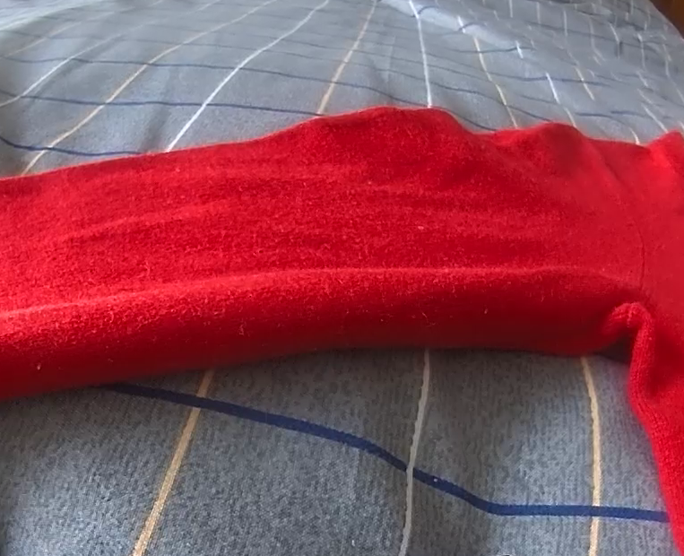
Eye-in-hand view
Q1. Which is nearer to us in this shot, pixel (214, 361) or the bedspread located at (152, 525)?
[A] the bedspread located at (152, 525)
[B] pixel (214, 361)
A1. A

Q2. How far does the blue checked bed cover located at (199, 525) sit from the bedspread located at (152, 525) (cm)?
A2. 0.8 centimeters

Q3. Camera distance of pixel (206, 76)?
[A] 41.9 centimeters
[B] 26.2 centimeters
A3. B

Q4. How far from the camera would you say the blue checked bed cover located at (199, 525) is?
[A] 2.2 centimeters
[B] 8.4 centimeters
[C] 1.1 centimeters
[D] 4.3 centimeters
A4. B

